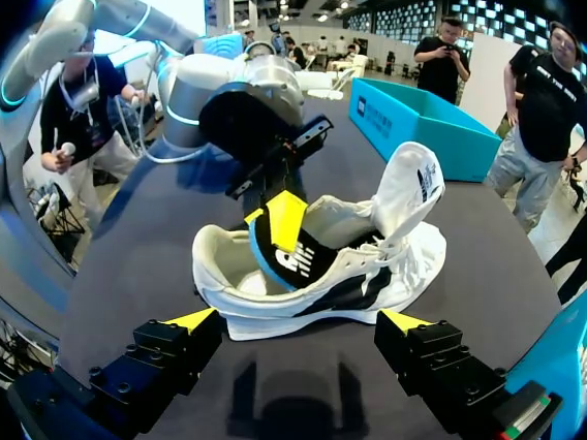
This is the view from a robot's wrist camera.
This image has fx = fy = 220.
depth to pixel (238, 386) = 6.5 in
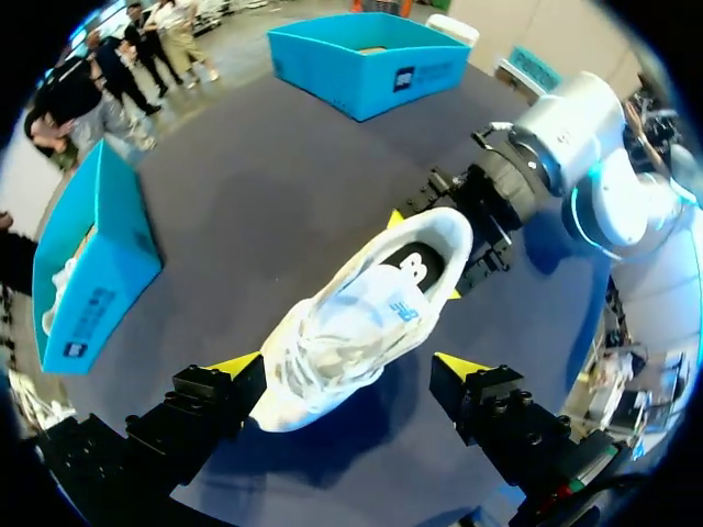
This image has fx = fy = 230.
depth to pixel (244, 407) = 3.0 in
